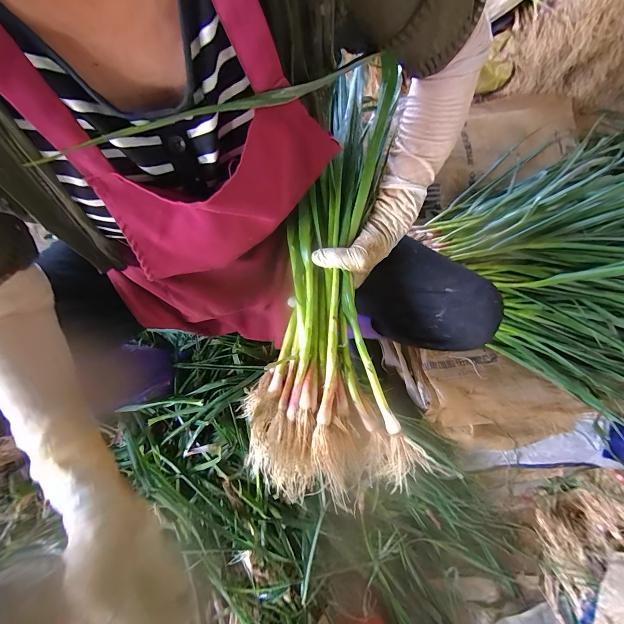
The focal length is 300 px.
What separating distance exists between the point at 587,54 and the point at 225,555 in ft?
4.872

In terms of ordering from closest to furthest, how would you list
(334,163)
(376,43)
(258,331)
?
(376,43) < (334,163) < (258,331)

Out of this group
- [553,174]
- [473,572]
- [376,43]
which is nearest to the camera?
[376,43]

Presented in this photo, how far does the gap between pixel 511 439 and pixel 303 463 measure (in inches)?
22.05

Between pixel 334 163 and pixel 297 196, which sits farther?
pixel 334 163

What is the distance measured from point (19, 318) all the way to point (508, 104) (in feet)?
4.307

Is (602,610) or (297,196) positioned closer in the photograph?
(297,196)

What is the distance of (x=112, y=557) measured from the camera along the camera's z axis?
0.247m

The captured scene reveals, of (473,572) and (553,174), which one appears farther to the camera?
(553,174)

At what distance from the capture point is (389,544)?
0.634 meters

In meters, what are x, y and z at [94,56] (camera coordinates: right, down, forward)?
(-0.125, -0.146, 0.174)

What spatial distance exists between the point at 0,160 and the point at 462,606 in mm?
990

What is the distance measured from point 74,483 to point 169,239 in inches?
9.02

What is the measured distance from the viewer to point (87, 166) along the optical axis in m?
0.208

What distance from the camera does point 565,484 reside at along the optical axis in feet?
2.321

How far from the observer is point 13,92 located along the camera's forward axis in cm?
16.4

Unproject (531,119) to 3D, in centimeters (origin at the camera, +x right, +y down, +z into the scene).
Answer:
(64.9, -56.8, 90.0)

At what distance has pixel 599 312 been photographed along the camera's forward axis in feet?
2.100

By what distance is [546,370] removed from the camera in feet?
2.324

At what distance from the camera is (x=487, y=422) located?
0.664 meters

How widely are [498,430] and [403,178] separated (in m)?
0.596

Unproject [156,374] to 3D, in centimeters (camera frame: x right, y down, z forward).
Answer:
(-31.7, 12.7, 62.1)

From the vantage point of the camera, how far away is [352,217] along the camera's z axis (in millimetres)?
363
